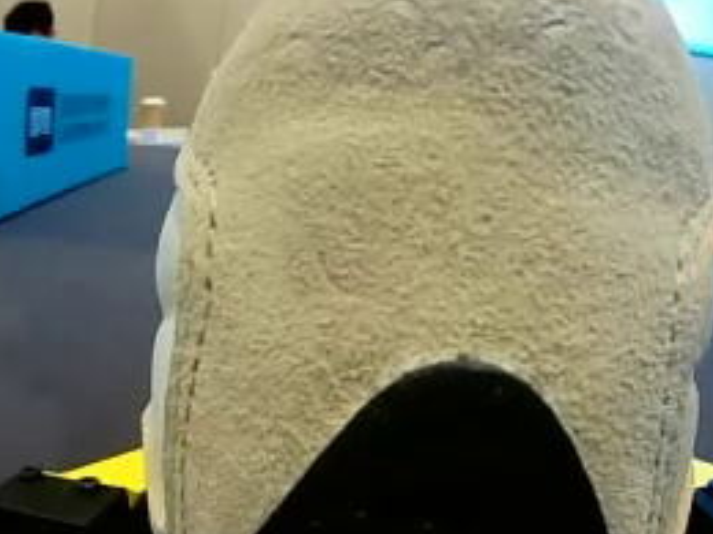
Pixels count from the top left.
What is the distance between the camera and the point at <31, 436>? About 15.4 centimetres.
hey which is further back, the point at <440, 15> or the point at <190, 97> The point at <190, 97>.
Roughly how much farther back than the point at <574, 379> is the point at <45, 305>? About 19.6 centimetres.
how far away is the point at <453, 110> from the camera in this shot About 5.8 centimetres.
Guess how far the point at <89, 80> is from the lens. About 52.6 centimetres.
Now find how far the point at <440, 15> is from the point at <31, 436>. About 16.6 centimetres.
